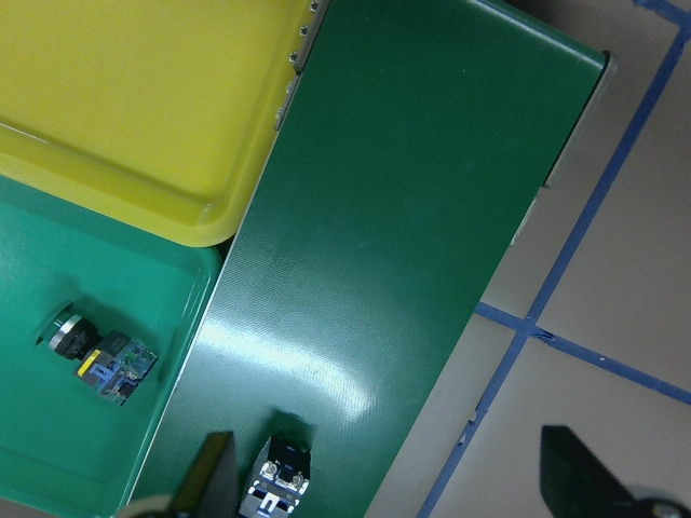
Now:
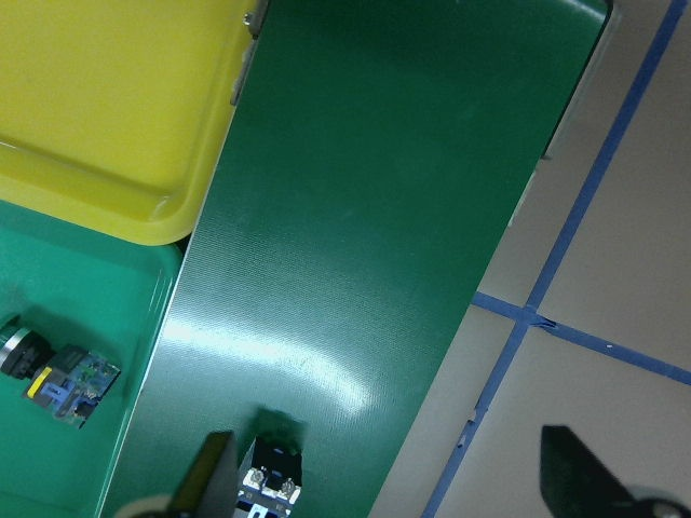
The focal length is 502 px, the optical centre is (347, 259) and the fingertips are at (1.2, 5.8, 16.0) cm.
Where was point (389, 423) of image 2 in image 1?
[389, 429]
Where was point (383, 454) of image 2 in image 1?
[383, 456]
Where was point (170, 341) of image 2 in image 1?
[202, 347]
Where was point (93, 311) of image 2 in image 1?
[137, 302]
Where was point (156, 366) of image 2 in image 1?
[189, 367]
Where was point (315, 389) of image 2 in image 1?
[325, 396]
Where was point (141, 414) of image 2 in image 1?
[173, 410]
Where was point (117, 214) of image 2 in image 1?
[166, 216]
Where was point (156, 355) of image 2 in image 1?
[190, 358]
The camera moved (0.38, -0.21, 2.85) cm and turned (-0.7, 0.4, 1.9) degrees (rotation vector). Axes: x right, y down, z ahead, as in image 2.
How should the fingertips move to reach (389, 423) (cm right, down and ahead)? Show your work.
Match in image 1: (389, 429)
Lens distortion: small
With the camera's turn undone = (389, 429) rotated by (0.7, -0.4, -1.9) degrees = (391, 421)
Disparity in x = 391 - 389 = 2 px, too small to triangulate
Depth ≈ 28.6 cm
Right of the camera = (x - centre x) · depth / focal length = (389 - 347) · 28.6 / 502 = 2.4 cm
Down from the camera = (y - centre y) · depth / focal length = (423 - 259) · 28.6 / 502 = 9.3 cm
From the fingertips = (right, down, depth) - fingertips = (2.4, 9.3, 28.6) - (1.2, 5.8, 16.0) = (1.2, 3.5, 12.6) cm
If I closed now, would that point be between the fingertips? no
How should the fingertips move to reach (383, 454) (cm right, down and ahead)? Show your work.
Match in image 1: (383, 456)
Lens distortion: small
With the camera's turn undone = (383, 456) rotated by (0.7, -0.4, -1.9) degrees = (386, 448)
Disparity in y = 448 - 454 = -6 px, too small to triangulate
Depth ≈ 29.1 cm
Right of the camera = (x - centre x) · depth / focal length = (383 - 347) · 29.1 / 502 = 2.1 cm
Down from the camera = (y - centre y) · depth / focal length = (454 - 259) · 29.1 / 502 = 11.3 cm
From the fingertips = (right, down, depth) - fingertips = (2.1, 11.3, 29.1) - (1.2, 5.8, 16.0) = (0.9, 5.5, 13.1) cm
If I closed now, would that point be between the fingertips? no
